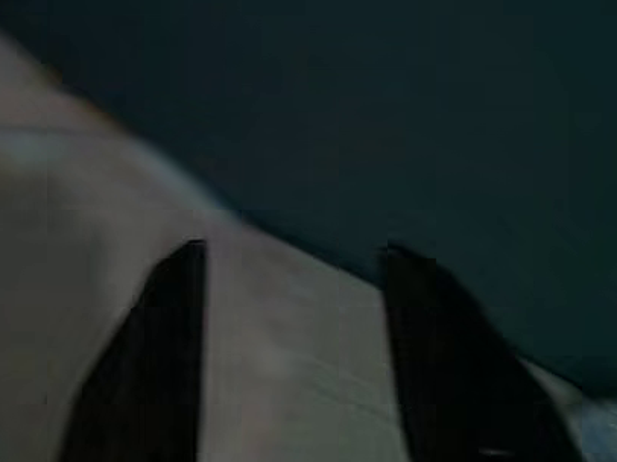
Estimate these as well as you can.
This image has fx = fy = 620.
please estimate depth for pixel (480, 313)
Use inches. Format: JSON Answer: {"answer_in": 3.7}
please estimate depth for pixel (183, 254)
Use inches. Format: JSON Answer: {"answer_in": 3.9}
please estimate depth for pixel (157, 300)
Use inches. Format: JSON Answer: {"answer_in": 3.5}
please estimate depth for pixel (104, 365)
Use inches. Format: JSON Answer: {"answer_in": 3.1}
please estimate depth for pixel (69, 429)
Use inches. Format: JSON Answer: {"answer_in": 2.9}
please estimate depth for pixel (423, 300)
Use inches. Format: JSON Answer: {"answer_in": 3.6}
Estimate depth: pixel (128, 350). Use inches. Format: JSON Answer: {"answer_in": 3.2}
